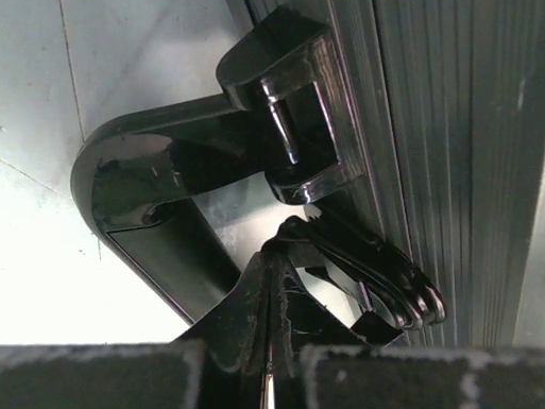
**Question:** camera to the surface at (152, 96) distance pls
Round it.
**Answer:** ~5 inches.

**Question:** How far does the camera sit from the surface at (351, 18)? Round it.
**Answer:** ~3 inches.

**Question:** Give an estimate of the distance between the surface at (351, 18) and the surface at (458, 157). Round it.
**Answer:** ~1 inch.

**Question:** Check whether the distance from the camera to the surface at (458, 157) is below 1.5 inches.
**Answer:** No.

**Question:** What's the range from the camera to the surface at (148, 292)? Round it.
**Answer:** ~6 inches.

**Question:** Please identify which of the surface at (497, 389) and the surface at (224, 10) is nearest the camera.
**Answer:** The surface at (497, 389).

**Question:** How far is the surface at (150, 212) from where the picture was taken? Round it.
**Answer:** ~4 inches.

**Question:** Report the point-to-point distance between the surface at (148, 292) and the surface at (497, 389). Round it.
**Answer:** ~5 inches.

